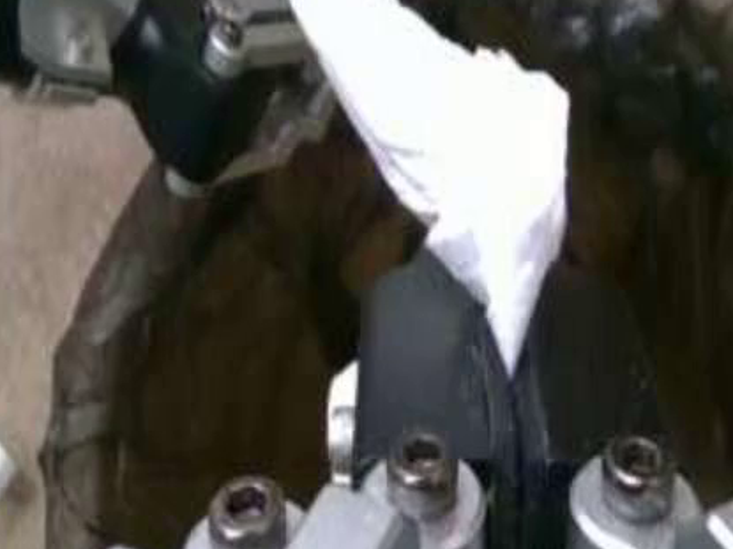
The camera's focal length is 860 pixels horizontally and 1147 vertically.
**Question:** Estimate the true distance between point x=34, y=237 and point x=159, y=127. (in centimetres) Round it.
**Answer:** 52cm

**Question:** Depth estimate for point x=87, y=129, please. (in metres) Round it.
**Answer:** 0.77m

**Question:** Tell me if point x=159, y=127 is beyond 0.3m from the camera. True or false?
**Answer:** false

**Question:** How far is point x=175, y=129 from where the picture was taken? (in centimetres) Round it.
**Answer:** 25cm

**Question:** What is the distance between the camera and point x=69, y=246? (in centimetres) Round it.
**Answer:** 72cm

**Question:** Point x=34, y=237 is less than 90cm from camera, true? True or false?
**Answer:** true

